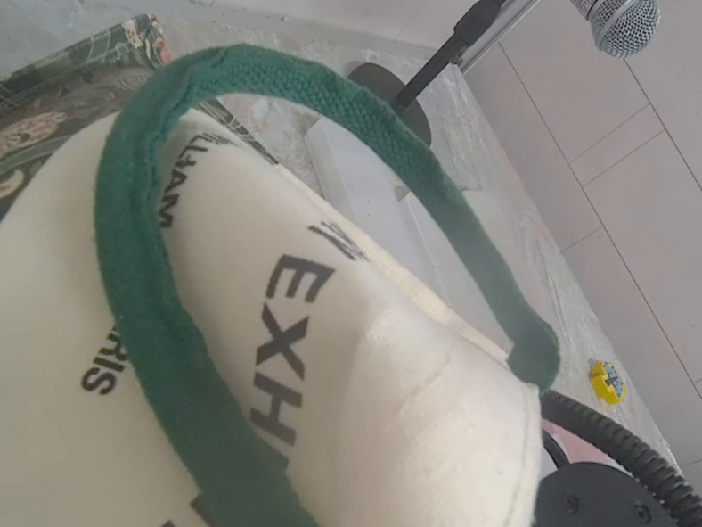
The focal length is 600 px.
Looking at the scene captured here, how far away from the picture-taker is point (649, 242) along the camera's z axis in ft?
2.64

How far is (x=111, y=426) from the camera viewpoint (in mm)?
102

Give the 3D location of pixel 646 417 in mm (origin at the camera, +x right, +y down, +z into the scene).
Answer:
(374, 186, 746)

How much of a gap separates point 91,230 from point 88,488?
2.06 inches

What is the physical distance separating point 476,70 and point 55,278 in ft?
2.86

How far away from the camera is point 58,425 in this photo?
10.4 centimetres

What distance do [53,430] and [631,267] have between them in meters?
0.84

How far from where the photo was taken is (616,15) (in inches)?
19.26

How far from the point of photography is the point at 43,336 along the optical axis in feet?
0.38

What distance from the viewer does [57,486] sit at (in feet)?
0.32

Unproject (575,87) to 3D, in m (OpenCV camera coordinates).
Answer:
(0.302, -0.217, 0.837)

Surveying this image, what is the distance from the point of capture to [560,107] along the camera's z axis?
85.0 centimetres

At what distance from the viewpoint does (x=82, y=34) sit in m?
0.43

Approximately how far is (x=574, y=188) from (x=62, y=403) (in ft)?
2.75

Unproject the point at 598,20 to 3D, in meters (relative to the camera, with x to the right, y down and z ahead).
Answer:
(0.197, -0.177, 0.499)

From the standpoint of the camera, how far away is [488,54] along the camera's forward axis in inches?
35.53
